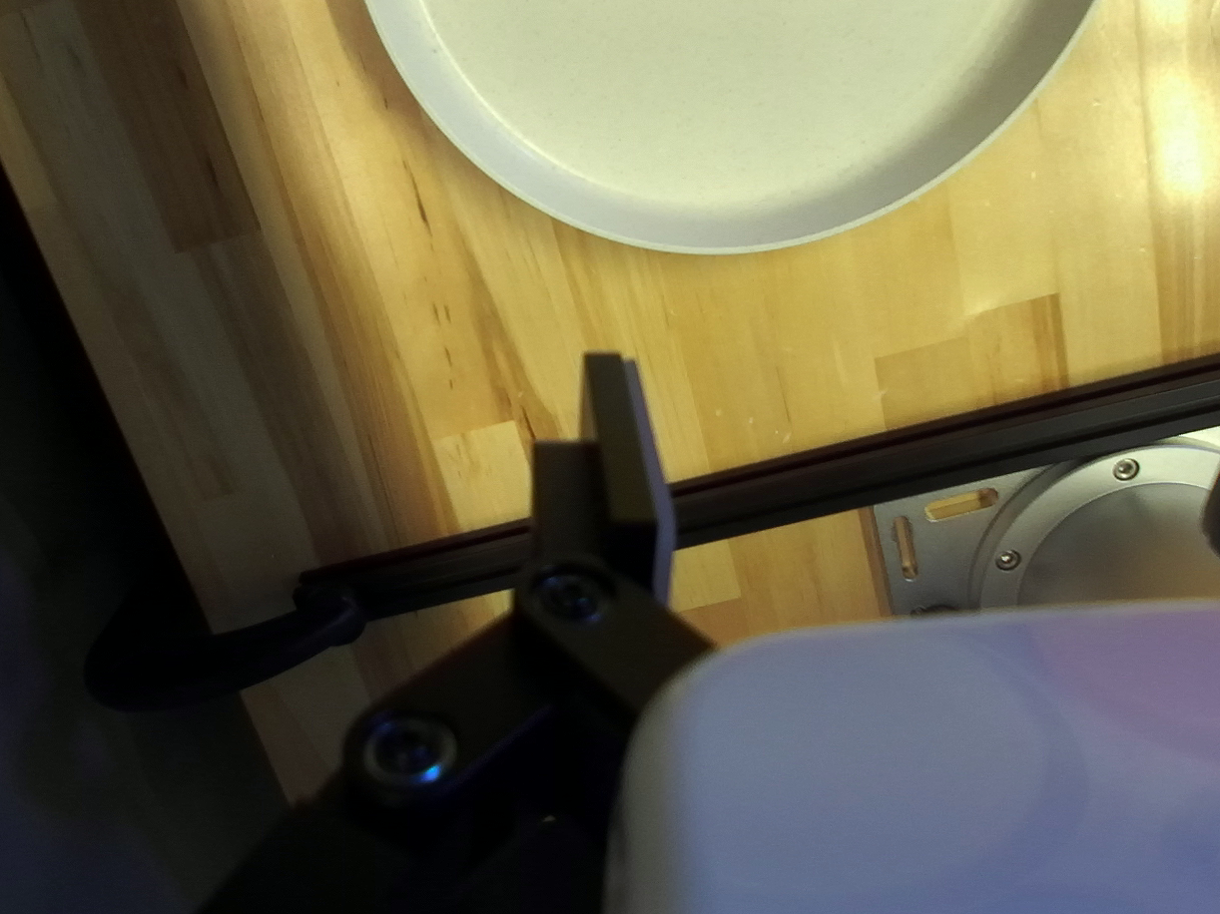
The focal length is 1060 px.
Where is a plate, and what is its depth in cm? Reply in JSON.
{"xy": [722, 29], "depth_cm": 36.1}
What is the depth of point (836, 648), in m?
0.077
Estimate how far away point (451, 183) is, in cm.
38.7
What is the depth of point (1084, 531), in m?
0.396
